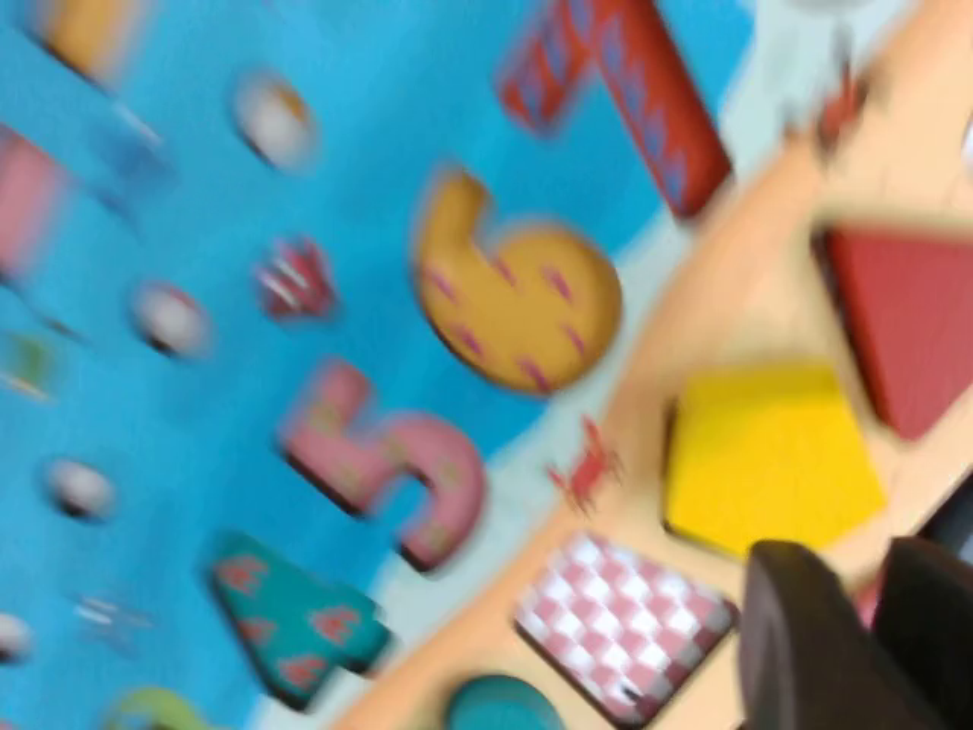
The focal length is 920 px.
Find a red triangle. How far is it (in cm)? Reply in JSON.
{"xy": [903, 280], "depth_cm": 14.4}
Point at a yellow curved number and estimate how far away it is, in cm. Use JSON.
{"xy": [528, 312], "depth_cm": 15.8}
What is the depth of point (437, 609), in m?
0.17
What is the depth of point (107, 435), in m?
0.17
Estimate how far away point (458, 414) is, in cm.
16.3
